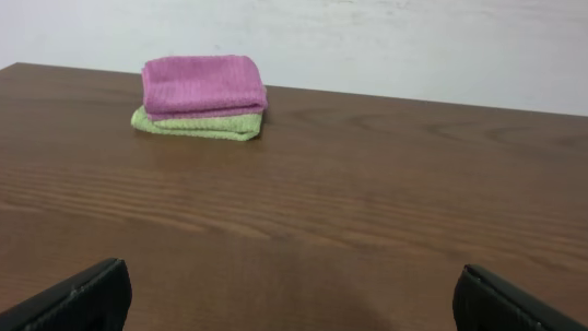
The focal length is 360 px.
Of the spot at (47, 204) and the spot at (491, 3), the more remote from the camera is the spot at (491, 3).
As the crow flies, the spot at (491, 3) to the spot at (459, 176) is 31.4 cm.
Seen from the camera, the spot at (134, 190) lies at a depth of 36.9 cm.
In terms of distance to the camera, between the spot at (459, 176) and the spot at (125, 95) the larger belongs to the spot at (125, 95).
